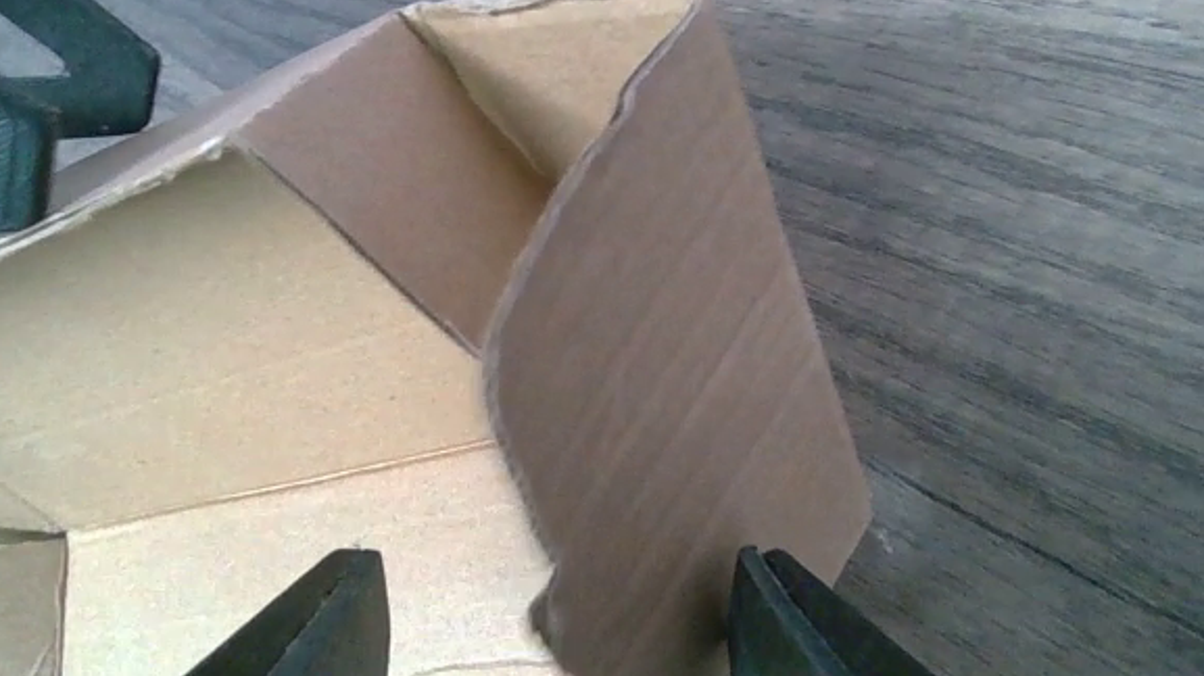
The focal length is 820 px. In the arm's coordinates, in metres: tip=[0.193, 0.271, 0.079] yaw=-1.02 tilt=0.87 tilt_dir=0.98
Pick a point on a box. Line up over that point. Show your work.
Box: pixel (583, 314)
Spot straight below the gripper: (717, 592)
Offset right in the image ≈ 0.012 m (as if seen from straight overhead; perspective puts the point's pixel left of the landing spot)
Offset up in the image ≈ 0.028 m
Image right, in the arm's axes = (cos(yaw), sin(yaw)) = (cos(-1.02), sin(-1.02)) = (0.523, -0.852)
Image up, in the arm's axes = (-sin(yaw), cos(yaw)) = (0.852, 0.523)
Move = offset right · image right + offset up · image up = 0.012 · (0.523, -0.852) + 0.028 · (0.852, 0.523) = (0.030, 0.004) m
Goal = tip + move = (0.193, 0.271) + (0.030, 0.004) = (0.223, 0.275) m
Distance to move = √(0.030² + 0.004²) = 0.030 m
Lined up to begin with (within 0.02 m)? 0.030 ≥ 0.02, so no
